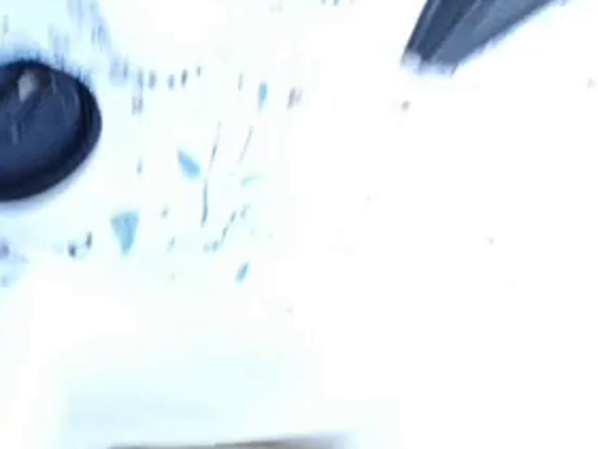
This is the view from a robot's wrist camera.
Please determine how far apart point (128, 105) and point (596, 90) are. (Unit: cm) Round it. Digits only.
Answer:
35
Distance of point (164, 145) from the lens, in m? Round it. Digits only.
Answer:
0.47
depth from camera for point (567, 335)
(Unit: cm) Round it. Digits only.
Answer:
43
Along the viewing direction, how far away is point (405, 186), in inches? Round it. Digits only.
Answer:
19
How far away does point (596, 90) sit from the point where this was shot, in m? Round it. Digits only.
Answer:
0.53
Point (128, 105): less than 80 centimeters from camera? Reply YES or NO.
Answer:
YES.
